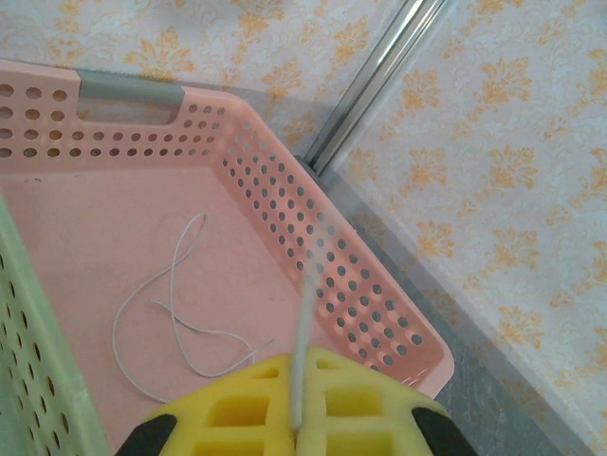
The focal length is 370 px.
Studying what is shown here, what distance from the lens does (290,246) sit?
0.332m

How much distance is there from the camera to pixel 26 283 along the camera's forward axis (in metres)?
0.144

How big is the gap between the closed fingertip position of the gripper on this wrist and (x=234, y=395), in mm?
26

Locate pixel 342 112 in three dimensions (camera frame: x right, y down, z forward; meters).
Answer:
(0.059, -0.157, 0.504)

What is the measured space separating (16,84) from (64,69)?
0.031 metres

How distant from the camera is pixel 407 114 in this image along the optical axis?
18.78 inches

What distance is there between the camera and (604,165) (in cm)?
36.4

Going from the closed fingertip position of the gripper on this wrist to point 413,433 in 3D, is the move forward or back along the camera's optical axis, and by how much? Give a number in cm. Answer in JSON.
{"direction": "back", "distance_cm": 3.7}

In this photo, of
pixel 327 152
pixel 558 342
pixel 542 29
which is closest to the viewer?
pixel 542 29

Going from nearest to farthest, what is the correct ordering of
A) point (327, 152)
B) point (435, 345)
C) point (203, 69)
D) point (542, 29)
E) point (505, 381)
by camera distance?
point (435, 345) → point (203, 69) → point (542, 29) → point (505, 381) → point (327, 152)

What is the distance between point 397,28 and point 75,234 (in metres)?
0.403

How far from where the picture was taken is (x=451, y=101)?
0.440 meters

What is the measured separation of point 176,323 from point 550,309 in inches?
15.85

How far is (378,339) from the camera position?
0.932 ft

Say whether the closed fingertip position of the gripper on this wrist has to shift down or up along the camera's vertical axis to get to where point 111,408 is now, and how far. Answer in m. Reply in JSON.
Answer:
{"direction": "down", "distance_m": 0.062}

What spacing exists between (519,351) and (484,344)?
3.8 cm

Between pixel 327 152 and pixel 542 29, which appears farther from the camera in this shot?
pixel 327 152

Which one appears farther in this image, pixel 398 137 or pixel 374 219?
pixel 374 219

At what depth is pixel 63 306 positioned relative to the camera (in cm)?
22.2

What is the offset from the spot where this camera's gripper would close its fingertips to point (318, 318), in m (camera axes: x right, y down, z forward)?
(0.015, 0.042, 0.226)

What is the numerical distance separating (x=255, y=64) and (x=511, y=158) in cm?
29.5

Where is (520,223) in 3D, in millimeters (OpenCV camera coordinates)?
(251, -6, 421)

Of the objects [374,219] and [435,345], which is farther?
[374,219]

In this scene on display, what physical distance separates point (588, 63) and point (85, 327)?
481 millimetres

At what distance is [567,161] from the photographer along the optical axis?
0.382 metres

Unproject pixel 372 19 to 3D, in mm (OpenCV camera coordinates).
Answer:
(82, -234, 414)

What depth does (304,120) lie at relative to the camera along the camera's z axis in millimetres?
484
